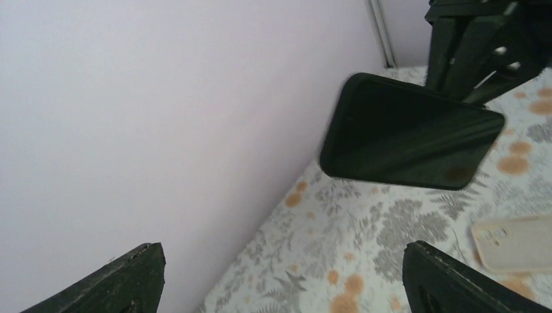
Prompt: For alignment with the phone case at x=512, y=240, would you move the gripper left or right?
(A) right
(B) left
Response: (A)

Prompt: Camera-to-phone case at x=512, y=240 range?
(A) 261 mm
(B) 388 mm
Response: (B)

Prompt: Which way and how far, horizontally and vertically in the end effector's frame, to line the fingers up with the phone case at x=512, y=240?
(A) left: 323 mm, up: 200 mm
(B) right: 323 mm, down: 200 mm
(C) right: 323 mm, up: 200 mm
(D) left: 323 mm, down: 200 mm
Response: (B)

